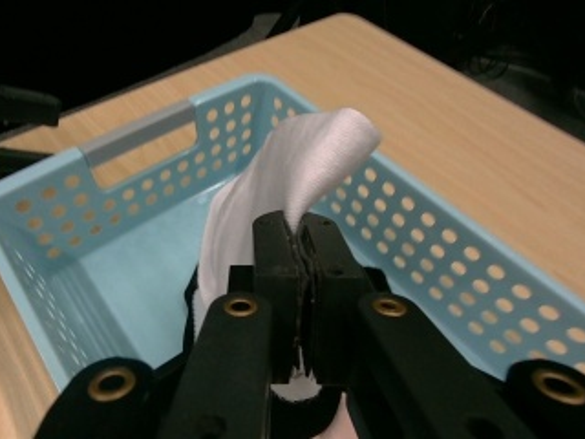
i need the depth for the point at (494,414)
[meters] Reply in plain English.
The point at (494,414) sits 0.051 meters from the camera.
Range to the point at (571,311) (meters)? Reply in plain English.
Relative to the camera, the point at (571,311) sits at a depth of 0.206 meters.
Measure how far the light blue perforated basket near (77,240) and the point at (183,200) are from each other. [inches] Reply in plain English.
The distance of the light blue perforated basket near (77,240) from the point at (183,200) is about 3.3 inches.
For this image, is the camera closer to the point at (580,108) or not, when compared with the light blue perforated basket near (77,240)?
No.
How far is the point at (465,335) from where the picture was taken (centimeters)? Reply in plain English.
Seen from the camera, the point at (465,335) lies at a depth of 26.3 centimeters.
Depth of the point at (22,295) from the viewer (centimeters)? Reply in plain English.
In this image, the depth of the point at (22,295) is roughly 16.7 centimeters.
